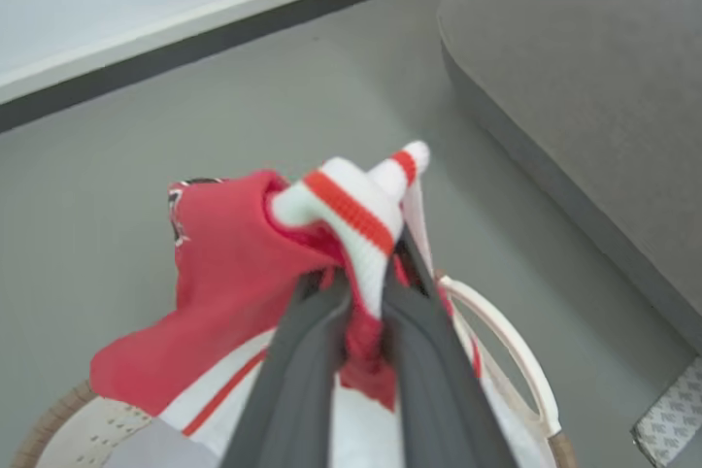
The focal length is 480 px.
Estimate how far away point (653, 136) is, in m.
0.35
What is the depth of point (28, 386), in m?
0.41
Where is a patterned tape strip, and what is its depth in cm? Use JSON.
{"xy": [679, 414], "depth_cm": 44.8}
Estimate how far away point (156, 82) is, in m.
0.59
